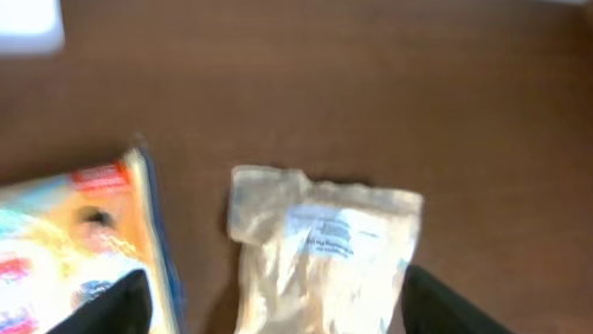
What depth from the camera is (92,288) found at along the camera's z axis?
0.665 feet

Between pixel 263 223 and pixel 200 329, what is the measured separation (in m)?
0.079

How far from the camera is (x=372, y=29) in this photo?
0.423m

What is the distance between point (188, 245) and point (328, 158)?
5.50 inches

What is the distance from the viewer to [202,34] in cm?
32.8

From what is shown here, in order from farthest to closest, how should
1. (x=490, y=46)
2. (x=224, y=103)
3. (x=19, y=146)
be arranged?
(x=490, y=46)
(x=224, y=103)
(x=19, y=146)

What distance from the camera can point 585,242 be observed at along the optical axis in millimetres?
439

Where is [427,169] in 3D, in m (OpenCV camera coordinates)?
(0.128, 0.002, 0.381)

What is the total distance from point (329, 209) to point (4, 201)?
194 millimetres

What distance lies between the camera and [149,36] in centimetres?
30.6

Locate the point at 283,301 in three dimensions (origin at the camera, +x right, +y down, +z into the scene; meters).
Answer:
(-0.009, 0.088, 0.256)

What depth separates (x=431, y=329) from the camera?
8.0 centimetres

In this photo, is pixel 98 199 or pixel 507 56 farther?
pixel 507 56

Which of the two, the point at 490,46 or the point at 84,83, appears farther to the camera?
the point at 490,46

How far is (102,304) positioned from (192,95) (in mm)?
250

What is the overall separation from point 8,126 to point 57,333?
0.238 meters

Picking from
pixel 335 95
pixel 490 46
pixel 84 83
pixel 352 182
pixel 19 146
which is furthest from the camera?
pixel 490 46

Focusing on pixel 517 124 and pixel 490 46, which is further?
pixel 490 46

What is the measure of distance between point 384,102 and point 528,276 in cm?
21.9

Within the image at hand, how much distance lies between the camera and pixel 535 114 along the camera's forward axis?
492mm

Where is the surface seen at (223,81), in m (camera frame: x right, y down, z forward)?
(-0.062, -0.073, 0.320)

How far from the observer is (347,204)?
28.6 cm

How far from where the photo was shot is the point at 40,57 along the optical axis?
10.36 inches
